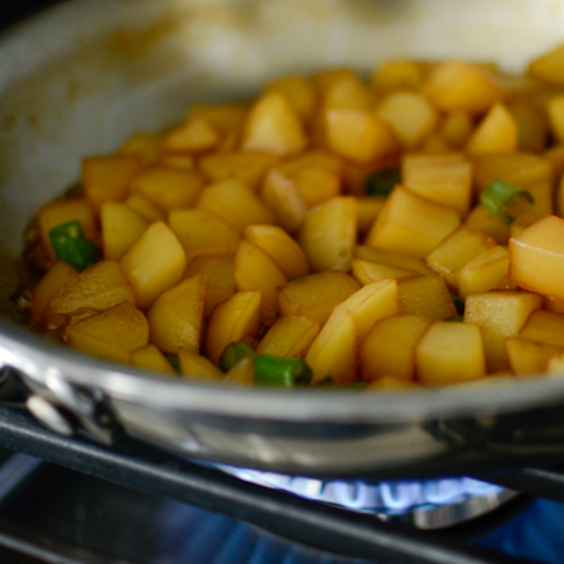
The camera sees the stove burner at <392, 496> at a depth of 33.6 centimeters.
